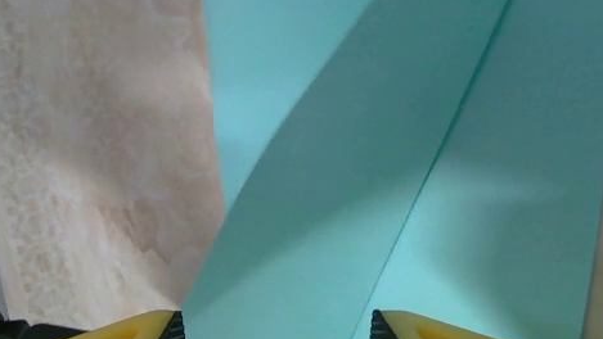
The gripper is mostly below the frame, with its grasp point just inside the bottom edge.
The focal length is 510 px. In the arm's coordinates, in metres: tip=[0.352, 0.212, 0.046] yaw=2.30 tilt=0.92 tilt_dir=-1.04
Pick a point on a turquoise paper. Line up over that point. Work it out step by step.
Turquoise paper: pixel (282, 311)
Where the gripper would land: (397, 274)
Gap right in the image ≈ -0.018 m
Gap up in the image ≈ -0.012 m
Image right, in the arm's axes = (cos(yaw), sin(yaw)) = (cos(2.30), sin(2.30)) = (-0.666, 0.746)
Image up, in the arm's axes = (-sin(yaw), cos(yaw)) = (-0.746, -0.666)
Move = gap right × image right + gap up × image up = -0.018 × (-0.666, 0.746) + (-0.012) × (-0.746, -0.666) = (0.021, -0.005) m
Goal = tip + move = (0.352, 0.212) + (0.021, -0.005) = (0.373, 0.207) m
Length of the move = √(0.021² + (-0.005)²) = 0.022 m
Already lined up (within 0.02 m)? 0.022 ≥ 0.02, so no
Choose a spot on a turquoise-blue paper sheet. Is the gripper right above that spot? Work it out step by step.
Turquoise-blue paper sheet: pixel (417, 107)
Where the gripper would land: (397, 274)
Gap right in the image ≈ 0.003 m
Gap up in the image ≈ 0.040 m
Image right, in the arm's axes = (cos(yaw), sin(yaw)) = (cos(2.30), sin(2.30)) = (-0.666, 0.746)
Image up, in the arm's axes = (-sin(yaw), cos(yaw)) = (-0.746, -0.666)
Move = gap right × image right + gap up × image up = 0.003 × (-0.666, 0.746) + 0.040 × (-0.746, -0.666) = (-0.032, -0.024) m
Goal = tip + move = (0.352, 0.212) + (-0.032, -0.024) = (0.320, 0.188) m
Length of the move = √((-0.032)² + (-0.024)²) = 0.040 m
Lined up (within 0.02 m)? 0.040 ≥ 0.02, so no
